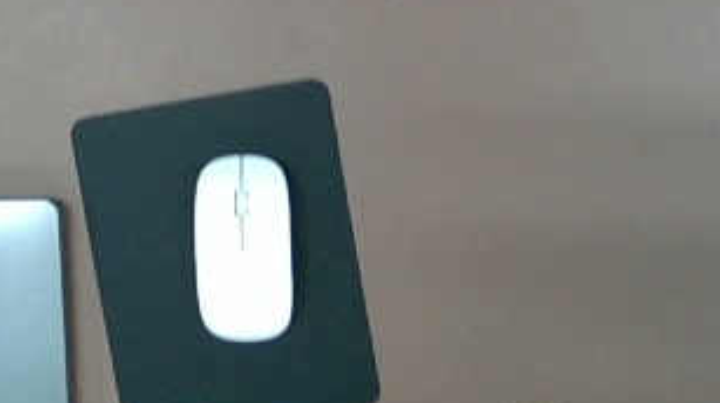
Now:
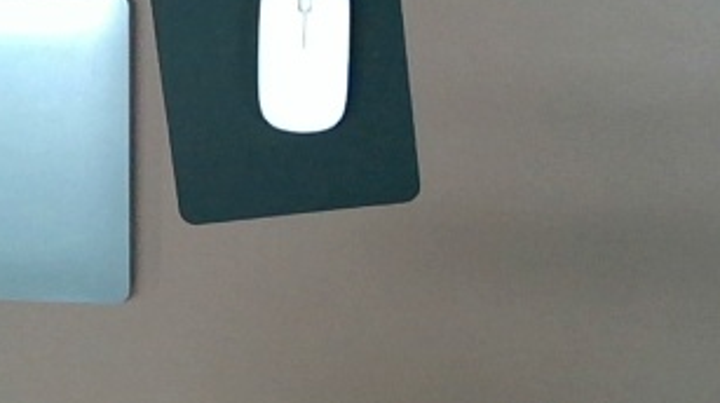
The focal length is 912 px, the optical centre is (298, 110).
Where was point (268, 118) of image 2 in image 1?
[211, 327]
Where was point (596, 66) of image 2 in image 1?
[561, 252]
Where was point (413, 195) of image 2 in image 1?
[374, 399]
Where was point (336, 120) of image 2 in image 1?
[284, 325]
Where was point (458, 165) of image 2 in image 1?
[420, 365]
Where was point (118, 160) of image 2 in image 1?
[55, 378]
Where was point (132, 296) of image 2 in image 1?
out of view
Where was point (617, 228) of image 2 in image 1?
out of view
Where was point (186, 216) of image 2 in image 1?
out of view
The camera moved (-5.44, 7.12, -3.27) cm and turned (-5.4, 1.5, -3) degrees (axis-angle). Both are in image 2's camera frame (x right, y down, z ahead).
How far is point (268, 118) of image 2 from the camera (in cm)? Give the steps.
In image 1: (211, 327)
Lens distortion: small
Corrected for the turn = (211, 327) rotated by (5.4, -1.5, 3) degrees = (180, 233)
Parallax in y = 233 - 118 = 115 px
Pixels from centre = 233 - 110 = 123 px
Depth = (focal length · move down - pixels from centre · move ahead) / parallax = (912 · 7.12 - 123 · (-3.27)) / 115 = (6493.44 - (-402.21)) / 115 = 6895.65 / 115 = 60.0 cm
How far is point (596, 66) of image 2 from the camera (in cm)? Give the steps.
In image 1: (561, 252)
Lens distortion: small
Corrected for the turn = (561, 252) rotated by (5.4, -1.5, 3) degrees = (527, 177)
Parallax in y = 177 - 66 = 111 px
Pixels from centre = 177 - 110 = 67 px
Depth = (focal length · move down - pixels from centre · move ahead) / parallax = (912 · 7.12 - 67 · (-3.27)) / 111 = (6493.44 - (-219.09)) / 111 = 6712.53 / 111 = 60.5 cm
